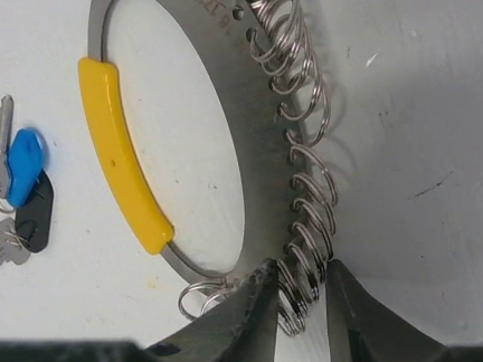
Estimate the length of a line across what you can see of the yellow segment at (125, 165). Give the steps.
True size ≈ 8.1 cm
Opposite edges: (87, 57), (156, 253)
Size in the image = √((156 − 87)² + (253 − 57)²) = 208 px
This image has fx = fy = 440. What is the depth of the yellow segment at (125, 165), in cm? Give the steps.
Depth = focal length × true size ÷ size in the image = 440 × 8.1 ÷ 208 = 17.1 cm
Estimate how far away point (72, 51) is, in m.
0.172
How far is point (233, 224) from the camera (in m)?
0.164
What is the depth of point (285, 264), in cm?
15.4
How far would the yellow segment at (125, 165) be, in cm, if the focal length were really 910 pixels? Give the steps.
Depth = focal length × true size ÷ size in the image = 910 × 8.1 ÷ 208 = 35.4 cm
